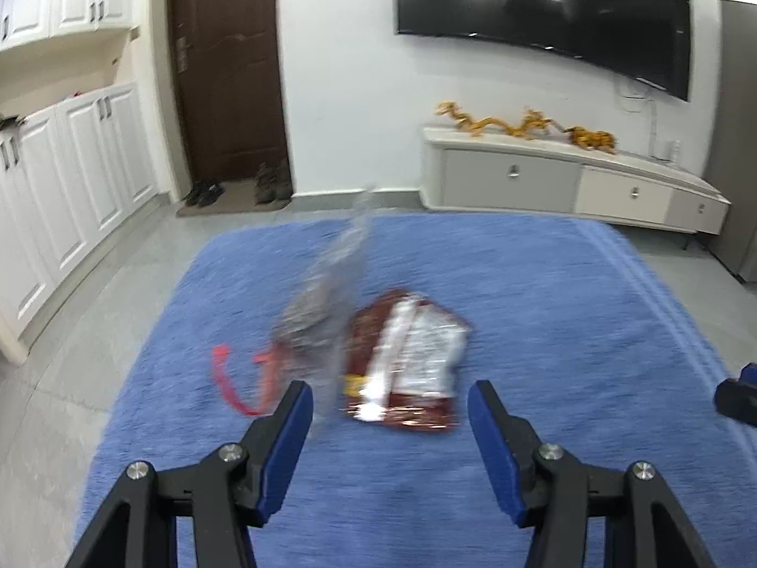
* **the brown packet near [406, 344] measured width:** 0.080 m
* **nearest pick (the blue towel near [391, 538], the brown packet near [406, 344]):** the blue towel
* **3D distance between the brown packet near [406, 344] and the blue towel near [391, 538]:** 0.131 m
